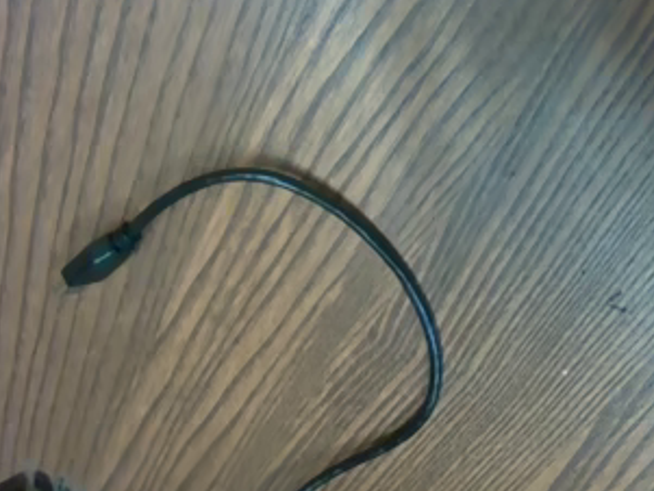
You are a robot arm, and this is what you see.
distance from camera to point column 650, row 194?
It's about 21.7 cm away.
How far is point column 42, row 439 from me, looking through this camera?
It's roughly 36.1 cm from the lens.
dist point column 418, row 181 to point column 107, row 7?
About 11.9 cm.
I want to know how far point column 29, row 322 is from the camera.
Roughly 32.8 cm from the viewpoint.
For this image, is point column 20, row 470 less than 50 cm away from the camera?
yep
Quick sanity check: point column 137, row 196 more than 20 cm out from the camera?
yep
